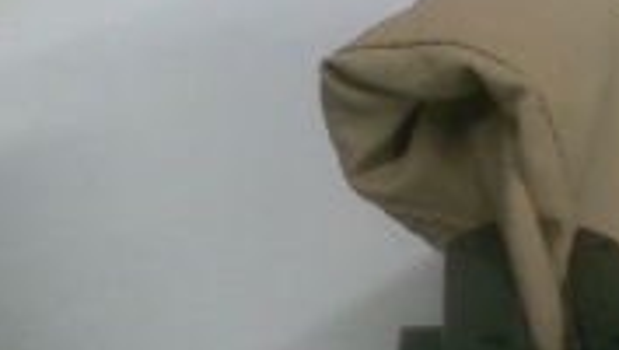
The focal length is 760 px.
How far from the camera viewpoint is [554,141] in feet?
0.295

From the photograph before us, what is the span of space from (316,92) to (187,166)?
2.04 inches

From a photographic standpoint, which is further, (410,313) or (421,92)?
(410,313)

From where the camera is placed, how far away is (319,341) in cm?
24.1

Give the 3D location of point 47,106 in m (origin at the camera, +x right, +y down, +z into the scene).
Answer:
(-0.083, -0.021, 0.270)

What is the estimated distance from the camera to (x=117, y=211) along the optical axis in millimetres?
256

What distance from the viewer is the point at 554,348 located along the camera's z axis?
8.2 centimetres

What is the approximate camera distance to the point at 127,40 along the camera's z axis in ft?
0.923

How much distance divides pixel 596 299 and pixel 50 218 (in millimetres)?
206

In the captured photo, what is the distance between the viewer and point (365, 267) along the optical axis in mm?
251

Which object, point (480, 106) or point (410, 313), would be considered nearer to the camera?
point (480, 106)

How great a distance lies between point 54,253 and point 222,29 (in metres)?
0.096

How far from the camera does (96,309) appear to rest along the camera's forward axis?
243 millimetres

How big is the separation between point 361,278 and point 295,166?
45 millimetres

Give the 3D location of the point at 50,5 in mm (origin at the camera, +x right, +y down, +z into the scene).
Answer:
(-86, -57, 285)

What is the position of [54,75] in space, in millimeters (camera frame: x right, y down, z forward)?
(-82, -32, 275)

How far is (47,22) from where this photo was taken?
28.2cm

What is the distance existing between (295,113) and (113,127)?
5.9cm

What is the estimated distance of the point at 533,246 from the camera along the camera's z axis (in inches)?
3.45

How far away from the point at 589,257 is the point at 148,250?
18.3 centimetres
